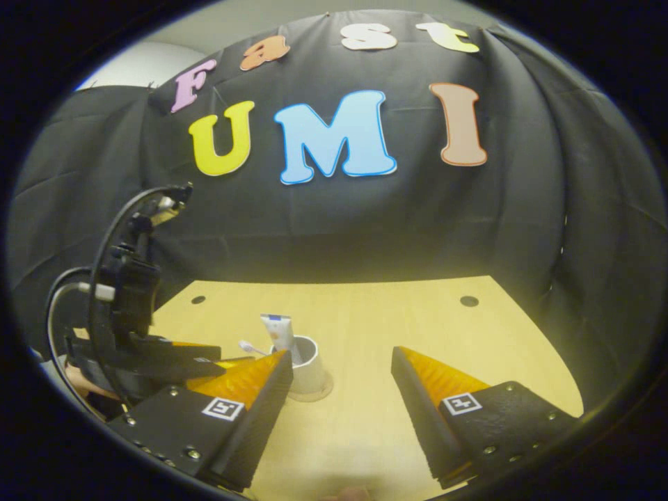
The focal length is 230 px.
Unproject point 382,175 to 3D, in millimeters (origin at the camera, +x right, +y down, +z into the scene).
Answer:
(130, -231, 568)

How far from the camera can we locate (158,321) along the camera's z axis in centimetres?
49.5

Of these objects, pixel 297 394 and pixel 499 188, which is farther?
pixel 499 188

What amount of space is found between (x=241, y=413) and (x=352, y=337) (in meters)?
0.400

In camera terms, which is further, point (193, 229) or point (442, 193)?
point (193, 229)

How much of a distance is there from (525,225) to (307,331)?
0.685 metres

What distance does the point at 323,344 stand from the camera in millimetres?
419

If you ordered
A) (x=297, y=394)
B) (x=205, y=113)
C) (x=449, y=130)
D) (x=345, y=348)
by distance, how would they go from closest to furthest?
1. (x=297, y=394)
2. (x=345, y=348)
3. (x=449, y=130)
4. (x=205, y=113)

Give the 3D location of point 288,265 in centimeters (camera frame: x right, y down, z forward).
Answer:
(-15.7, 5.8, 75.5)

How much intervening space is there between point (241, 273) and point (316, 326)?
0.473 meters

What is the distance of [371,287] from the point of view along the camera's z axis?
632mm

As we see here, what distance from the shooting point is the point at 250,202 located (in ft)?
2.391

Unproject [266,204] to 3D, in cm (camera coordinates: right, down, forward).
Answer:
(-22.9, -17.7, 71.6)

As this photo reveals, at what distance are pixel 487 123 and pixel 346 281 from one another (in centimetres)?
71.9

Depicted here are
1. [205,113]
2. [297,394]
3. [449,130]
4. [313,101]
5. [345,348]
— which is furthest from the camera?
[205,113]

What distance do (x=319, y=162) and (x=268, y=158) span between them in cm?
19.2

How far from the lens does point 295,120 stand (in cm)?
59.9

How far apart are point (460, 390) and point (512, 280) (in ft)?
2.256

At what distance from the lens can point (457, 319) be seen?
0.428 metres

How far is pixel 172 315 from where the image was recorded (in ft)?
1.760

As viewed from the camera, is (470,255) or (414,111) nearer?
(414,111)

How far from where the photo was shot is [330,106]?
552mm

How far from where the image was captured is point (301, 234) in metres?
0.708
